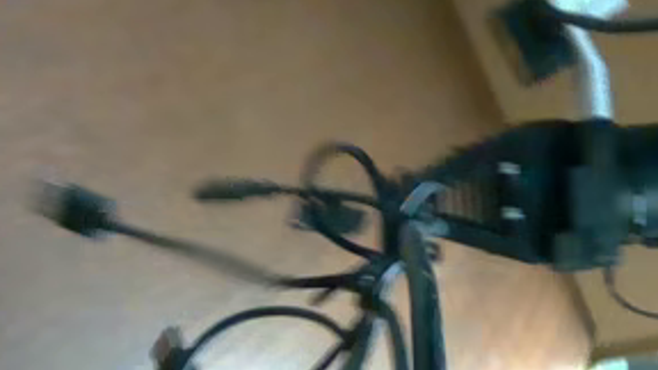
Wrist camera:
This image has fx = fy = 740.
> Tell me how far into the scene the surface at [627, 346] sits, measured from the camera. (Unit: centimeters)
Roughly 105.0 centimeters from the viewpoint.
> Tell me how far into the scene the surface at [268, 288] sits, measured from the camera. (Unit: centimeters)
Roughly 57.2 centimeters from the viewpoint.
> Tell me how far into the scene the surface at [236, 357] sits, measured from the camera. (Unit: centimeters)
Roughly 52.9 centimeters from the viewpoint.
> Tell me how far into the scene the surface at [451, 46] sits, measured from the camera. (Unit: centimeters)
Roughly 95.0 centimeters from the viewpoint.
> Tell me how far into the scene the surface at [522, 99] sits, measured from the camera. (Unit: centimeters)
Roughly 100.0 centimeters from the viewpoint.
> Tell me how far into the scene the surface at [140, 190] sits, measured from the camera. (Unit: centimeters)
Roughly 51.0 centimeters from the viewpoint.
